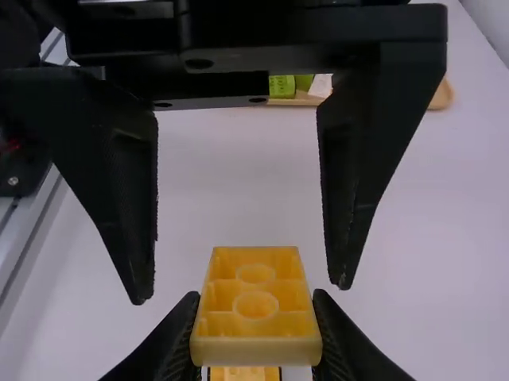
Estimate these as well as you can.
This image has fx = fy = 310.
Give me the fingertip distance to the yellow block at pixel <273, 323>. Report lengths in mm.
14 mm
